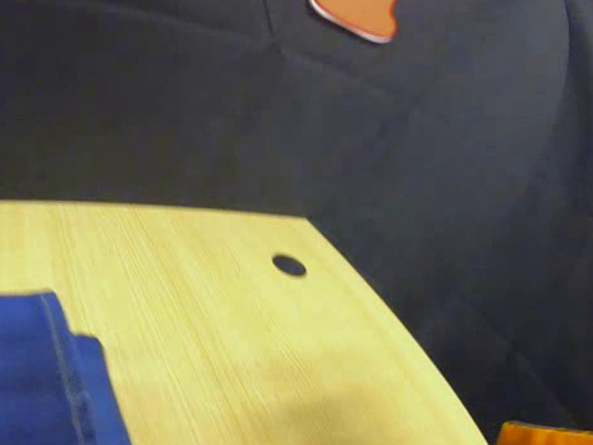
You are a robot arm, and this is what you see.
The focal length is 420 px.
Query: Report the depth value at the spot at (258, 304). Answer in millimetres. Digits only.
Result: 464
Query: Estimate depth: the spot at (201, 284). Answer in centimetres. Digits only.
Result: 45.2
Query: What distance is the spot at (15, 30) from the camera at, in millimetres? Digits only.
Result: 300
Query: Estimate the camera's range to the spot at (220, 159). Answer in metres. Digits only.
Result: 0.563
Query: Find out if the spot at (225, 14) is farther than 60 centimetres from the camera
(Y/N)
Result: N
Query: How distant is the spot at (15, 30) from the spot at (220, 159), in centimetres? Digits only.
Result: 32.8
